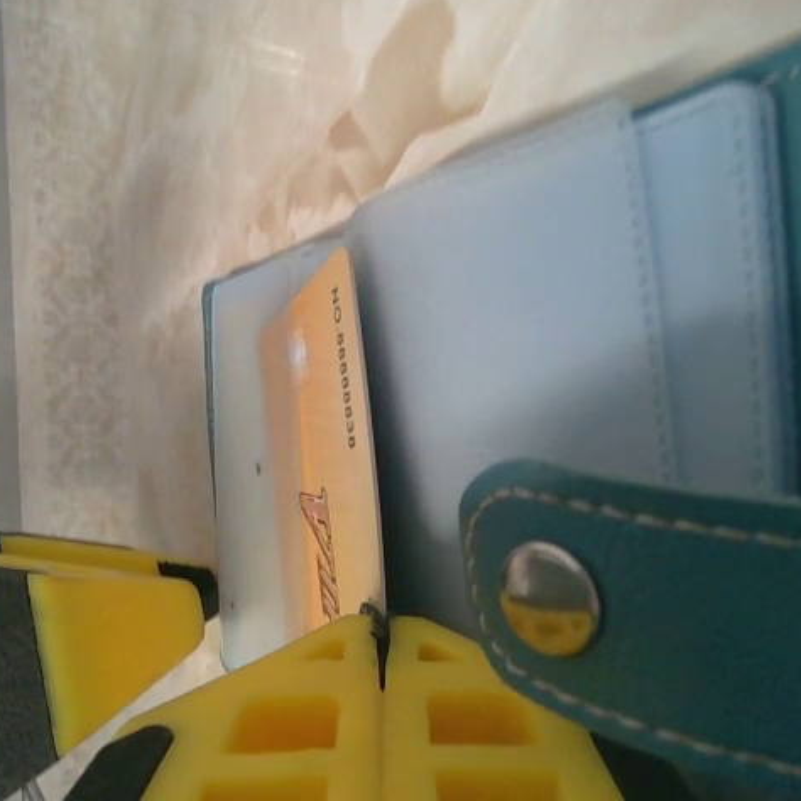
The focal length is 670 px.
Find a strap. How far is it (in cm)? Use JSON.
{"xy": [751, 656], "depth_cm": 4.4}
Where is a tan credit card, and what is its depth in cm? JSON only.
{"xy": [311, 345], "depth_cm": 11.4}
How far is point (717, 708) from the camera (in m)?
0.04
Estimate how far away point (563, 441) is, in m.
0.08
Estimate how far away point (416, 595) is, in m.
0.10
